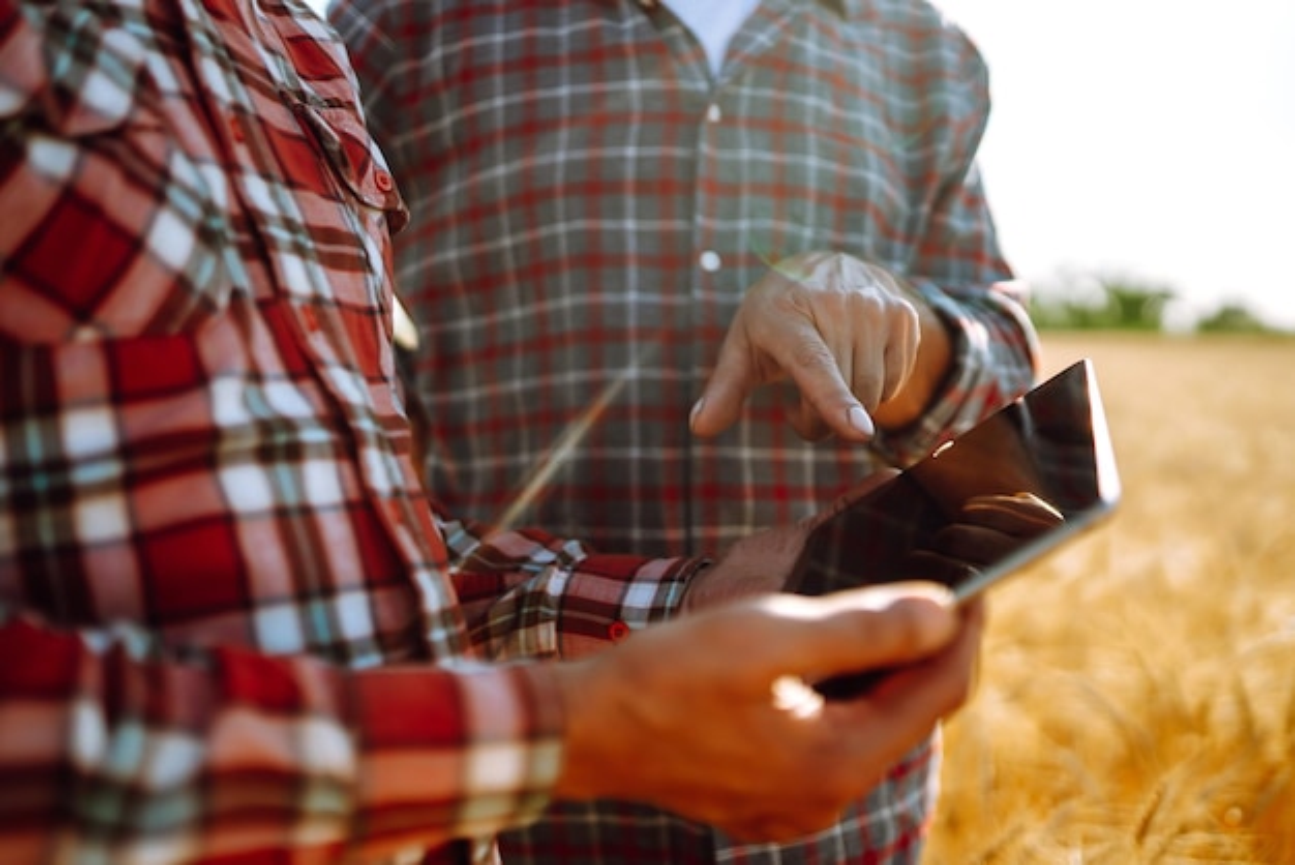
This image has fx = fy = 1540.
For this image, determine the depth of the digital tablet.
80.0 centimetres
